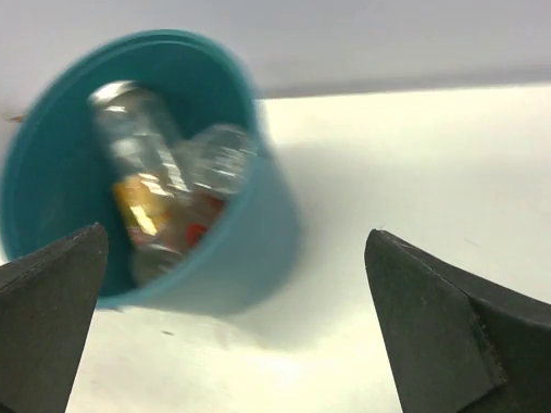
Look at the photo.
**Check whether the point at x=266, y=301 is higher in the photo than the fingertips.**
No

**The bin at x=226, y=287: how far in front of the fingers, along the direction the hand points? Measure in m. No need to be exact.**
About 0.10 m

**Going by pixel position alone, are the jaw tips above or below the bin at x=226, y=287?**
Above

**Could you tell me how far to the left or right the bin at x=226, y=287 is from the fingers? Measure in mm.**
Left 13 mm

